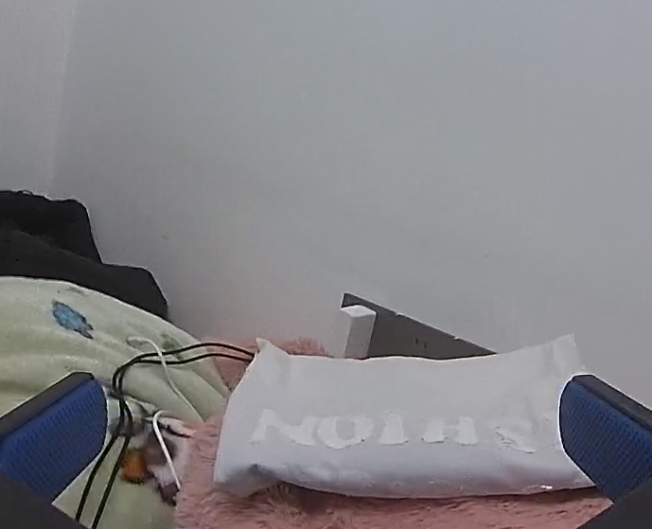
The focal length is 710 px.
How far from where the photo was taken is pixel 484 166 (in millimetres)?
705

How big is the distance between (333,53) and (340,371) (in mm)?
457

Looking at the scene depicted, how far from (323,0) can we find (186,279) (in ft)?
1.595

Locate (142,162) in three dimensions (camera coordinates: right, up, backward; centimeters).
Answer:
(-32.5, 17.7, -120.8)

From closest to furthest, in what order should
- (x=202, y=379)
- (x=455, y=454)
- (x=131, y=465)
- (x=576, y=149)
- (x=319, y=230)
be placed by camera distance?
(x=455, y=454)
(x=131, y=465)
(x=576, y=149)
(x=202, y=379)
(x=319, y=230)

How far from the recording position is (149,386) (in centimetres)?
66.9

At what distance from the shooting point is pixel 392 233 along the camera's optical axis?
79.9 cm

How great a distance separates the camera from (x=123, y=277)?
40.38 inches

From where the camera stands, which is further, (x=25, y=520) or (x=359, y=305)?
(x=359, y=305)

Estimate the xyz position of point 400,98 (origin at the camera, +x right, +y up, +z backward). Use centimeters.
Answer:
(8.5, 18.8, -78.5)

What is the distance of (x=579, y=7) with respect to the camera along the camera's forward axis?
61.7 centimetres

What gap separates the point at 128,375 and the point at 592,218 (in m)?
0.467

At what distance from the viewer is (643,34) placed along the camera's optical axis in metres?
0.572

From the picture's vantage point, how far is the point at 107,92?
1.307 meters

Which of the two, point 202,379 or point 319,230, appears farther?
point 319,230

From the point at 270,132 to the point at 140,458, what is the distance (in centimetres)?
52.5

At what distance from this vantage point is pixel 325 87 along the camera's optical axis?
0.872 meters

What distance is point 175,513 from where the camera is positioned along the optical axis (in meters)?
0.504

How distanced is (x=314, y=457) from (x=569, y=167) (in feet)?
1.240

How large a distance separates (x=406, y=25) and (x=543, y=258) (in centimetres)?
31.6

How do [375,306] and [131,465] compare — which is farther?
[375,306]

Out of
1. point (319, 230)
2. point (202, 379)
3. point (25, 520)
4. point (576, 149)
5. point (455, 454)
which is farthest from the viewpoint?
point (319, 230)

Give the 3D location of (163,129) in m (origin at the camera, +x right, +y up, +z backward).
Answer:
(-0.275, 0.225, -1.152)
